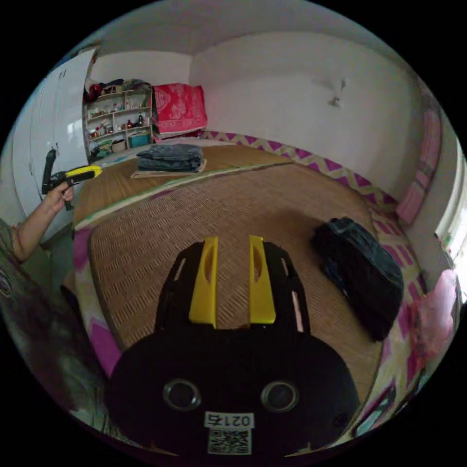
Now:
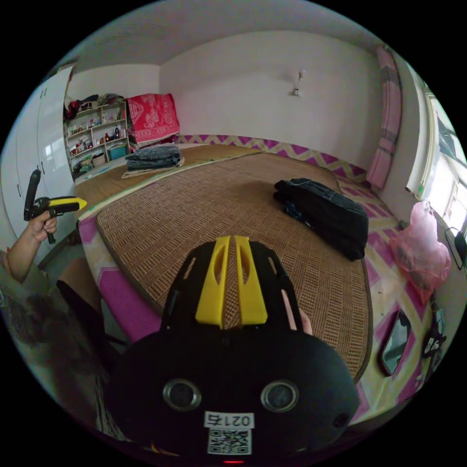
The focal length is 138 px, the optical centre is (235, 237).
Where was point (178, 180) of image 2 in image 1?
[194, 194]
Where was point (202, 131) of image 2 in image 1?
[230, 129]
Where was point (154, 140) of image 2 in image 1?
[179, 133]
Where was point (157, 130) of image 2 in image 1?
[183, 122]
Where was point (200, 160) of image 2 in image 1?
[224, 165]
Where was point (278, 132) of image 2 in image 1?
[311, 142]
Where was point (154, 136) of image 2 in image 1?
[179, 129]
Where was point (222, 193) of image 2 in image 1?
[246, 226]
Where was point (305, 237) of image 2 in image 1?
[338, 316]
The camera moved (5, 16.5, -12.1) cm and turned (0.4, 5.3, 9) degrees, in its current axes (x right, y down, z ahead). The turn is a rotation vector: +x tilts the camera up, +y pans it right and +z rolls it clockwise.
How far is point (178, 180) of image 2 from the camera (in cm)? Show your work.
In image 1: (194, 194)
Lens distortion: too large to triangulate
Depth ≈ 71.8 cm
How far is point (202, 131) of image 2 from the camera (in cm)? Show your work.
In image 1: (230, 129)
Lens distortion: too large to triangulate
Depth ≈ 218.9 cm
